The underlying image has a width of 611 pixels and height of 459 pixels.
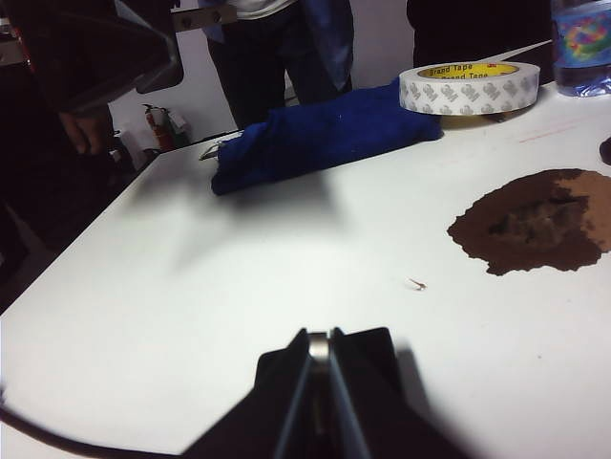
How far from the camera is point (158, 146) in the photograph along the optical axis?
2824mm

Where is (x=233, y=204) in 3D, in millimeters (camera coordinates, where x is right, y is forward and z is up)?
(-64, 358, 20)

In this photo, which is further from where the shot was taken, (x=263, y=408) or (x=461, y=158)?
(x=461, y=158)

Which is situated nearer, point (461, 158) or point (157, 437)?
point (157, 437)

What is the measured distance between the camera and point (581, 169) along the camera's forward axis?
0.861 feet

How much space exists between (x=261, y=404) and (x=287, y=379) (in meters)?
0.01

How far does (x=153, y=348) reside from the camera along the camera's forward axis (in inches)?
8.83

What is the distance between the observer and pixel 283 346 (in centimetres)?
20.0

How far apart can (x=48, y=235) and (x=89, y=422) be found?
75.2 centimetres

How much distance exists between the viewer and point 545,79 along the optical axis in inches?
16.21

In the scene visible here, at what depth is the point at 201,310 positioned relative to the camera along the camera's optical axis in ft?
0.79

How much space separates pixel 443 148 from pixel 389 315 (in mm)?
186

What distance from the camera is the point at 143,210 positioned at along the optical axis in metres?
0.41

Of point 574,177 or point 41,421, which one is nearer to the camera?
point 41,421

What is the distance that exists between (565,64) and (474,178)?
15.2 centimetres

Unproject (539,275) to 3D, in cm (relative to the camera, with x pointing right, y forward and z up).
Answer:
(10.3, 19.6, -2.1)

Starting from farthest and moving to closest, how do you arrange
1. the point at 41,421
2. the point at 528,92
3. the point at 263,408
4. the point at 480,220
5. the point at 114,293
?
the point at 528,92 → the point at 114,293 → the point at 480,220 → the point at 41,421 → the point at 263,408

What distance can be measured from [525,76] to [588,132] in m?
0.07

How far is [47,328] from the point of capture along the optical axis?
0.28 m

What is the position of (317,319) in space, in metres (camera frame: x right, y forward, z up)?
(0.003, 0.208, -0.044)

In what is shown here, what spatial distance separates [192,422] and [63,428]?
0.216 feet

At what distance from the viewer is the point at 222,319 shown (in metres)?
0.23

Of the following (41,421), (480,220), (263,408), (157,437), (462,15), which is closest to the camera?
(263,408)
